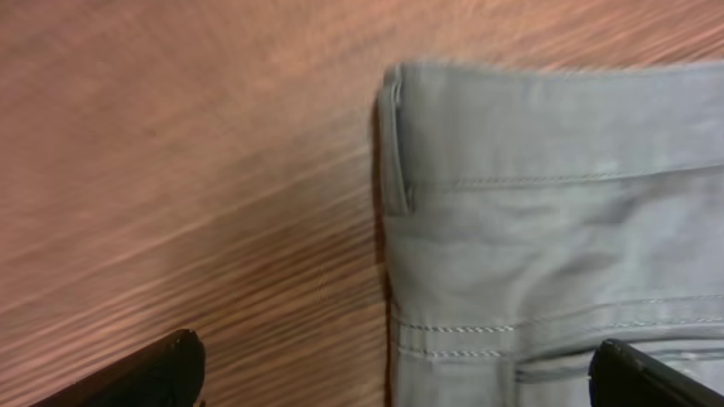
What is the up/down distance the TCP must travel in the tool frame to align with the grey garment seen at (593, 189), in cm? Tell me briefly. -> Shift 0.9 centimeters up to line up.
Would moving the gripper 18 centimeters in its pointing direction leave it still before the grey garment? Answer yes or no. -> no
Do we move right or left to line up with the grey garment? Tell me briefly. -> Right, judging by the image.
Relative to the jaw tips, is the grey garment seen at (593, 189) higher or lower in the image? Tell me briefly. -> In the image, the grey garment seen at (593, 189) appears higher than the jaw tips.
